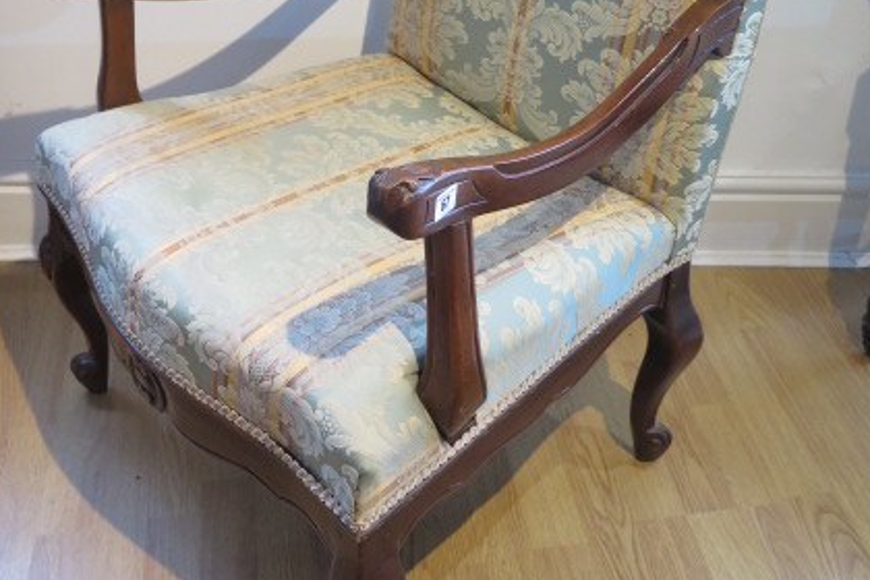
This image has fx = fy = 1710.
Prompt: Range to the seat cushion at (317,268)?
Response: 1.96 m

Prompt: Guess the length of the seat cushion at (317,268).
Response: 0.66 m

